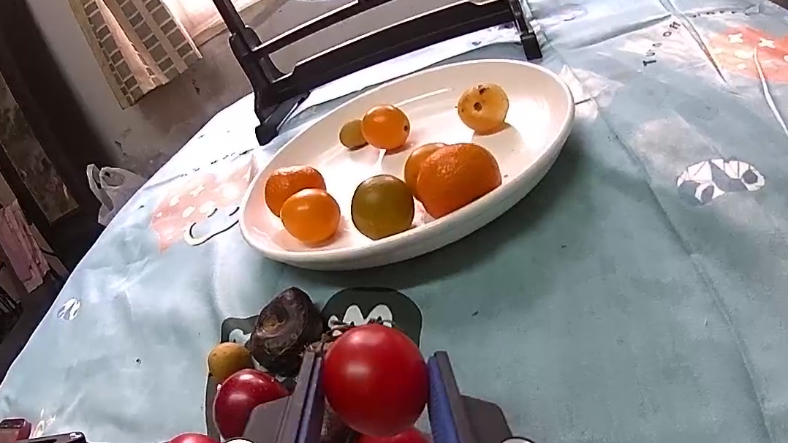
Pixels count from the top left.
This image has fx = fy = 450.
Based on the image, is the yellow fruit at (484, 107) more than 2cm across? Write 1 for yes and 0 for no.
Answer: 1
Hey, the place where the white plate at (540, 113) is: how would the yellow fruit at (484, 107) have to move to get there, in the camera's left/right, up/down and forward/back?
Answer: 4.2cm right, 0.4cm down, 0.5cm back
